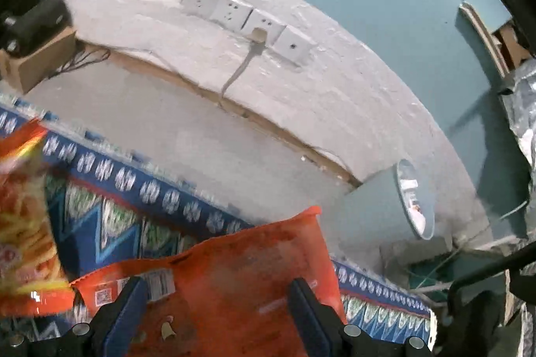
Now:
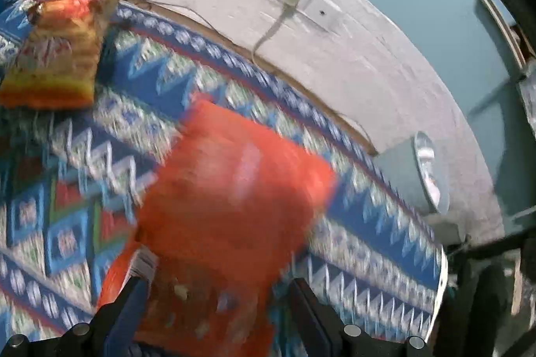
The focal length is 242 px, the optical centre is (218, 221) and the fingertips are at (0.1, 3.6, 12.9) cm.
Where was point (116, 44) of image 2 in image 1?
[67, 209]
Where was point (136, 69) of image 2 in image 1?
[102, 247]
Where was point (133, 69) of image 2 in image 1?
[99, 249]
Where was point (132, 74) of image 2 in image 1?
[100, 254]
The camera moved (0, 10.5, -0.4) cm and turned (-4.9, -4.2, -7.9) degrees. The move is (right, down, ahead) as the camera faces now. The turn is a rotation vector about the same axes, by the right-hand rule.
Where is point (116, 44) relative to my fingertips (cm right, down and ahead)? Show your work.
Match in image 1: (67, 209)
Lens distortion: too large to triangulate
Estimated depth ~ 13.7 cm
Right of the camera ~ -7.9 cm
Down from the camera ~ -13.6 cm
Offset = (right, down, depth) - fingertips = (-7.9, -13.6, 13.7) - (0.1, 3.6, 12.9) = (-8.0, -17.2, 0.8) cm
Between the fingers? no
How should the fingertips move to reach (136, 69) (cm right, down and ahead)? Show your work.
Match in image 1: (102, 247)
Lens distortion: too large to triangulate
Estimated depth ~ 14.3 cm
Right of the camera ~ -5.9 cm
Down from the camera ~ -11.0 cm
Offset = (right, down, depth) - fingertips = (-5.9, -11.0, 14.3) - (0.1, 3.6, 12.9) = (-6.0, -14.6, 1.4) cm
Between the fingers? no
